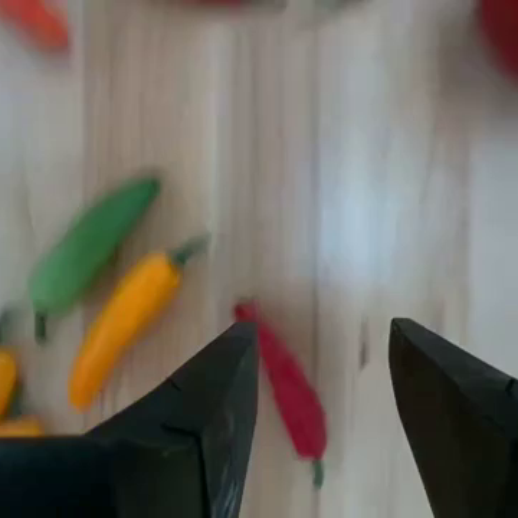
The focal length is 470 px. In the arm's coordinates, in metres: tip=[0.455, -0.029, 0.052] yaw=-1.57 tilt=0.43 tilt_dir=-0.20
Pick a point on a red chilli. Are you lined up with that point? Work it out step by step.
Red chilli: at (301, 412)
Spot straight below the gripper: (297, 325)
Gap right in the image ~ 0.001 m
Gap up in the image ~ -0.029 m
Image right, in the arm's axes = (cos(yaw), sin(yaw)) = (cos(-1.57), sin(-1.57)) = (0.001, -1.000)
Image up, in the arm's axes = (-sin(yaw), cos(yaw)) = (1.000, 0.001)
Move = gap right * image right + gap up * image up = 0.001 * (0.001, -1.000) + (-0.029) * (1.000, 0.001) = (-0.029, -0.001) m
New position = tip + move = (0.455, -0.029) + (-0.029, -0.001) = (0.426, -0.030) m
Distance to move = sqrt((-0.029)**2 + (-0.001)**2) = 0.029 m
Lined up (within 0.02 m)? 0.029 >= 0.02, so no
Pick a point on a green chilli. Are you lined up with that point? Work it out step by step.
Green chilli: at (65, 272)
Spot straight below the gripper: (297, 325)
Gap right in the image ~ -0.073 m
Gap up in the image ~ 0.017 m
Image right, in the arm's axes = (cos(yaw), sin(yaw)) = (cos(-1.57), sin(-1.57)) = (0.001, -1.000)
Image up, in the arm's axes = (-sin(yaw), cos(yaw)) = (1.000, 0.001)
Move = gap right * image right + gap up * image up = -0.073 * (0.001, -1.000) + 0.017 * (1.000, 0.001) = (0.017, 0.073) m
New position = tip + move = (0.455, -0.029) + (0.017, 0.073) = (0.472, 0.044) m
Distance to move = sqrt(0.017**2 + 0.073**2) = 0.075 m
Lined up (within 0.02 m)? 0.075 >= 0.02, so no
